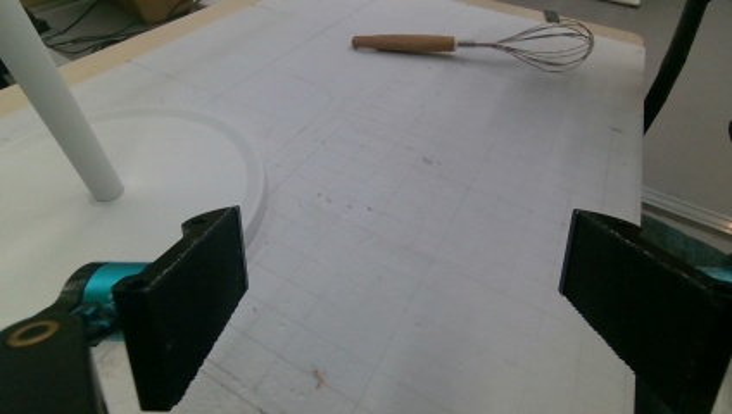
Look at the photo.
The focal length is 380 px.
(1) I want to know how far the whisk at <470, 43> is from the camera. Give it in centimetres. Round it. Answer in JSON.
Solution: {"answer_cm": 45}
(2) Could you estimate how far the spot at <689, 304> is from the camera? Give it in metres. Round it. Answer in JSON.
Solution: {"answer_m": 0.06}
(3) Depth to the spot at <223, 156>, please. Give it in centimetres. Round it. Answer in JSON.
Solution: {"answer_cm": 29}
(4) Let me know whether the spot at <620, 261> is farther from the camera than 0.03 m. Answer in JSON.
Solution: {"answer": true}
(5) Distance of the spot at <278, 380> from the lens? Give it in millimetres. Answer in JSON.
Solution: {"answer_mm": 189}
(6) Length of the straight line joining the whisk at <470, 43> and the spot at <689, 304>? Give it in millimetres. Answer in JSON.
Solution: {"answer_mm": 453}
